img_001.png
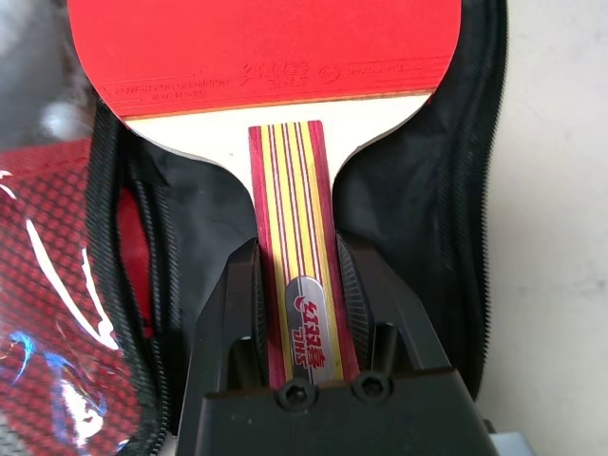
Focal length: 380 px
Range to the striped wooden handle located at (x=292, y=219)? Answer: approx. 12.7cm
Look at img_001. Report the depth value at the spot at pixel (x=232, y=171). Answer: approx. 13.5cm
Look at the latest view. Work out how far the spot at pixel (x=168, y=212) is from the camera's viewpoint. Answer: approx. 14.7cm
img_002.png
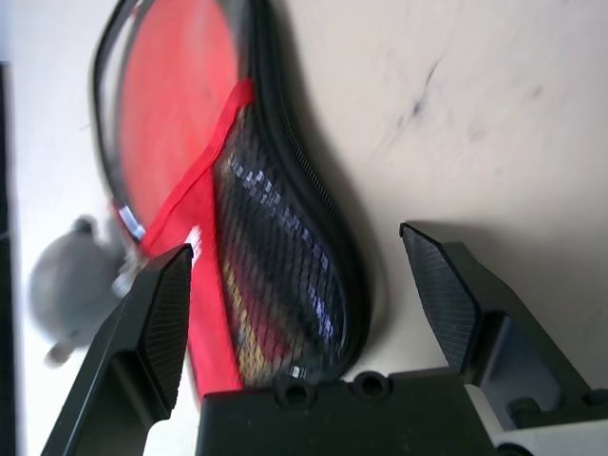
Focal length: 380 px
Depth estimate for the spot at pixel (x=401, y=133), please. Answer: approx. 13.8cm
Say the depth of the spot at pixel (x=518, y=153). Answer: approx. 11.1cm
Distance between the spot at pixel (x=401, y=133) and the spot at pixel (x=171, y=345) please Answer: approx. 10.5cm
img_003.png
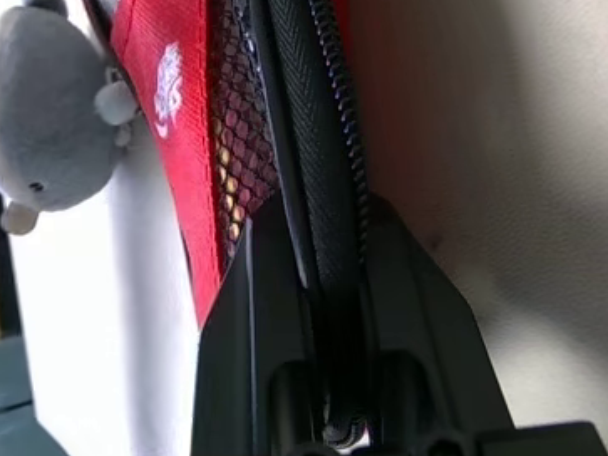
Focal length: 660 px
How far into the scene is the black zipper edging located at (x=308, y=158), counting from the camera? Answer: approx. 9.7cm
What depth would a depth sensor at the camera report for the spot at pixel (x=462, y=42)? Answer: approx. 12.2cm
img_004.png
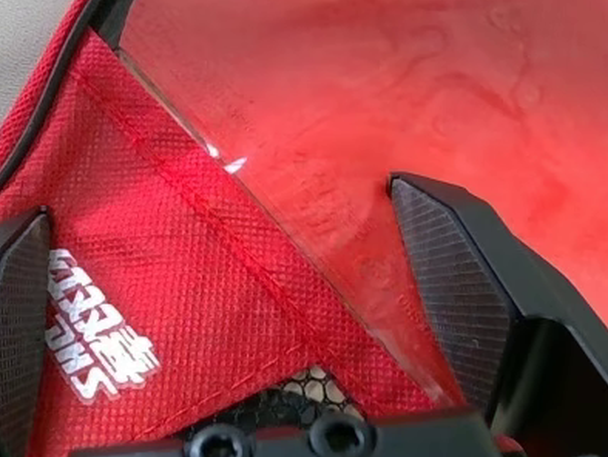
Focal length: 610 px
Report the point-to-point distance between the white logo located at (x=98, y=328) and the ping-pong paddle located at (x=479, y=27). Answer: approx. 10.2cm
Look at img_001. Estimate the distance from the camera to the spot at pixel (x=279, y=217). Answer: approx. 12.7cm
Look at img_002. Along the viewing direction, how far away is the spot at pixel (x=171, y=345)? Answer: approx. 9.9cm
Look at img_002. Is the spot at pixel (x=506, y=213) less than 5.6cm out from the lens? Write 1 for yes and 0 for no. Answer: 0
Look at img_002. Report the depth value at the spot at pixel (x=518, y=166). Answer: approx. 11.1cm
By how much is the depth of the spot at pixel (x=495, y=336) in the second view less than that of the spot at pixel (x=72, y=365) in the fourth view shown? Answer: 2.5cm
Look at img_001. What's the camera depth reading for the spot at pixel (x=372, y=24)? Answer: approx. 13.7cm
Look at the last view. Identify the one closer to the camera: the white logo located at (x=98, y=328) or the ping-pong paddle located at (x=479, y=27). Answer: the white logo
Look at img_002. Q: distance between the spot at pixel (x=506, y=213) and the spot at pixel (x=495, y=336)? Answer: approx. 4.4cm
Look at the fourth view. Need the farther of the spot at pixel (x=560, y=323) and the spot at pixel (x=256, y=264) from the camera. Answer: the spot at pixel (x=256, y=264)
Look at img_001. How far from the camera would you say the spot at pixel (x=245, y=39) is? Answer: approx. 13.7cm
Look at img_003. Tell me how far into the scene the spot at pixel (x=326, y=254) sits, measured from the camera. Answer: approx. 9.8cm
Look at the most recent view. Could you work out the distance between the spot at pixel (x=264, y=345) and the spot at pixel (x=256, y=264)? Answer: approx. 1.5cm
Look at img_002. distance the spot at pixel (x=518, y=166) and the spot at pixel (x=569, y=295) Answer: approx. 3.9cm
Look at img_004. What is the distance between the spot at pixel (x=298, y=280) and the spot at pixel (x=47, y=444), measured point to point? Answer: approx. 5.4cm
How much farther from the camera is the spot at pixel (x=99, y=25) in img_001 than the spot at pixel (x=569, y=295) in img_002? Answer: 3.0cm
